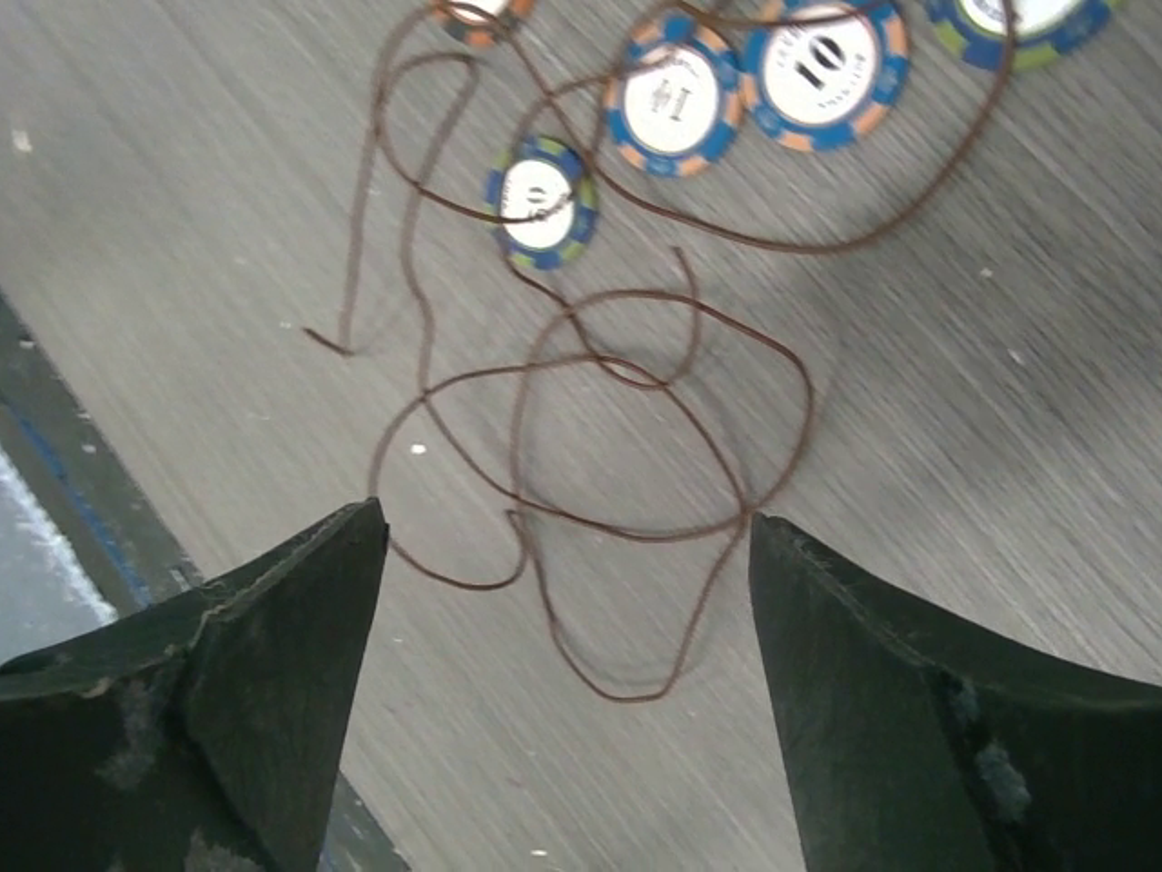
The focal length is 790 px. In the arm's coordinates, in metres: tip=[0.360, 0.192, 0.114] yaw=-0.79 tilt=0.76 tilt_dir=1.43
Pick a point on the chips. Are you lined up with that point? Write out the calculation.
Chips: pixel (541, 198)
Where the gripper would land, going straight down: (737, 409)
Error right in the picture ≈ -0.065 m
Error up in the picture ≈ 0.060 m
Picture right, in the arm's axes = (cos(yaw), sin(yaw)) = (cos(-0.79), sin(-0.79)) = (0.704, -0.710)
Picture up, in the arm's axes = (-sin(yaw), cos(yaw)) = (0.710, 0.704)
Move = error right * picture right + error up * picture up = -0.065 * (0.704, -0.710) + 0.060 * (0.710, 0.704) = (-0.003, 0.088) m
New position = tip + move = (0.360, 0.192) + (-0.003, 0.088) = (0.357, 0.280) m
Length of the move = sqrt((-0.003)^2 + 0.088^2) = 0.088 m
Lined up (within 0.02 m)? 0.088 >= 0.02, so no
